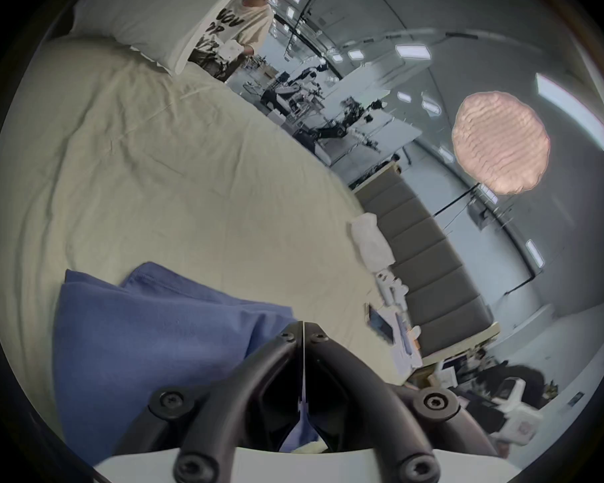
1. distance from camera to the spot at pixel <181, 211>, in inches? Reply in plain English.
The camera sees the spot at pixel <181, 211> at a depth of 8.1 inches.
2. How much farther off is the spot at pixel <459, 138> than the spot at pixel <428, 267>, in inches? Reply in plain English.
Taking the spot at pixel <428, 267> as the reference, the spot at pixel <459, 138> is farther away by 8.3 inches.
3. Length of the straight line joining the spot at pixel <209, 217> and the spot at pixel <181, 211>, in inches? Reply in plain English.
The estimated distance from the spot at pixel <181, 211> to the spot at pixel <209, 217> is 1.6 inches.
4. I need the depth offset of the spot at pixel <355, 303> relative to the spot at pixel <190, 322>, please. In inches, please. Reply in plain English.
Subtracting the depth of the spot at pixel <190, 322> from that of the spot at pixel <355, 303> gives 11.1 inches.
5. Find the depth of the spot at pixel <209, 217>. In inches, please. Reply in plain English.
In camera coordinates, the spot at pixel <209, 217> has a depth of 9.3 inches.
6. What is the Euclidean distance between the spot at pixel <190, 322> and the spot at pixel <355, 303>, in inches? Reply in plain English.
Taking depth into account, the spot at pixel <190, 322> and the spot at pixel <355, 303> are 14.6 inches apart.
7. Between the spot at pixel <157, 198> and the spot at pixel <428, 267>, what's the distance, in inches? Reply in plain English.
The straight-line distance between the spot at pixel <157, 198> and the spot at pixel <428, 267> is 38.7 inches.
